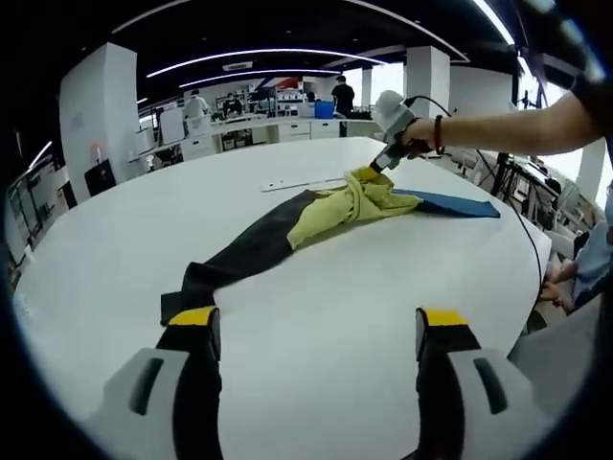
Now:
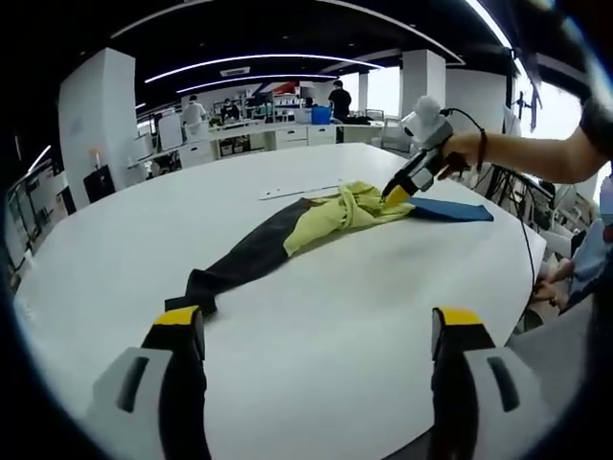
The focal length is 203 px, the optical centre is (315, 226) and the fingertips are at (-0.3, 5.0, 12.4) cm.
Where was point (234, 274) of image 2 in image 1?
[234, 268]
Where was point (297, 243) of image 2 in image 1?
[301, 236]
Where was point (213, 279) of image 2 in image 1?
[211, 273]
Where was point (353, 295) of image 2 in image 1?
[360, 291]
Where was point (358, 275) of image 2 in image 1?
[365, 270]
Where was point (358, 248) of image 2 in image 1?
[364, 242]
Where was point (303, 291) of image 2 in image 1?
[307, 286]
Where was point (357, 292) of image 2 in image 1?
[363, 288]
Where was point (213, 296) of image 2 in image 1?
[211, 291]
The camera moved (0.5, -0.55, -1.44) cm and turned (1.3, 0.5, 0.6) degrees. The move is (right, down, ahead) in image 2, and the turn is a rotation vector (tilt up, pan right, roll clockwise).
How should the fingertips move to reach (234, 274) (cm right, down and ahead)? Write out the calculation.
Same point in image 1: (234, 268)
Lens distortion: small
With the camera's turn undone = (234, 268) rotated by (-1.3, -0.5, -0.6) degrees = (232, 274)
Disparity in x = 232 - 234 = -2 px, too small to triangulate
Depth by eye ≈ 29.2 cm
Right of the camera ≈ -12.7 cm
Down from the camera ≈ 7.6 cm
From the fingertips = (right, down, depth) - fingertips = (-12.7, 7.6, 29.2) - (-0.3, 5.0, 12.4) = (-12.4, 2.6, 16.8) cm
Is that point where the fingertips would close? no
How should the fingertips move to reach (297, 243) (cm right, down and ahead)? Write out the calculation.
Same point in image 1: (301, 236)
Lens distortion: small
With the camera's turn undone = (301, 236) rotated by (-1.3, -0.5, -0.6) degrees = (299, 241)
Disparity in x = 299 - 297 = 2 px, too small to triangulate
Depth by eye ≈ 34.9 cm
Right of the camera ≈ -3.2 cm
Down from the camera ≈ 3.1 cm
From the fingertips = (right, down, depth) - fingertips = (-3.2, 3.1, 34.9) - (-0.3, 5.0, 12.4) = (-2.9, -1.9, 22.5) cm
Is that point where the fingertips would close? no
